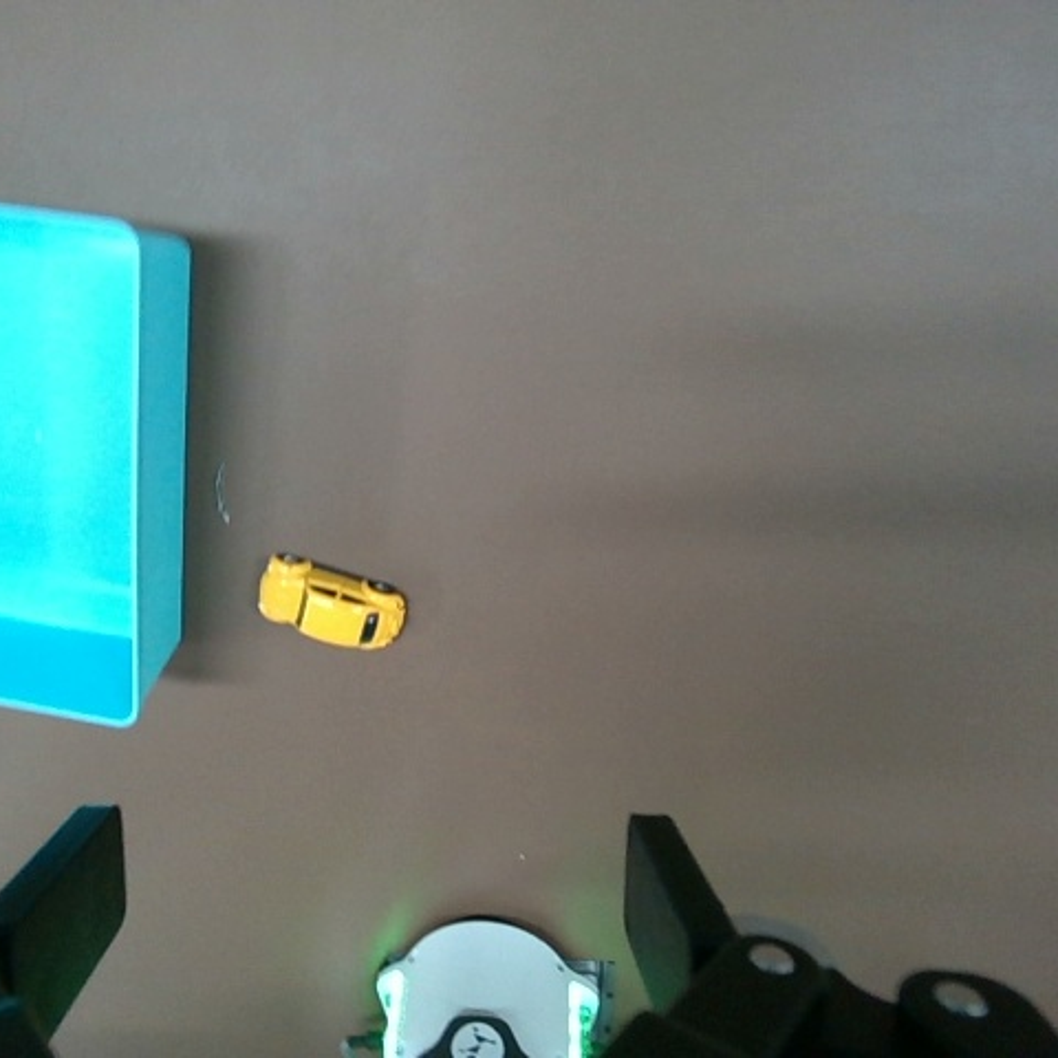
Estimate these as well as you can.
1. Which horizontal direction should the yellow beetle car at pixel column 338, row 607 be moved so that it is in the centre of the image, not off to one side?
right
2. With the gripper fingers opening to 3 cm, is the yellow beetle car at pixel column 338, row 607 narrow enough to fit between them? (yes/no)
no
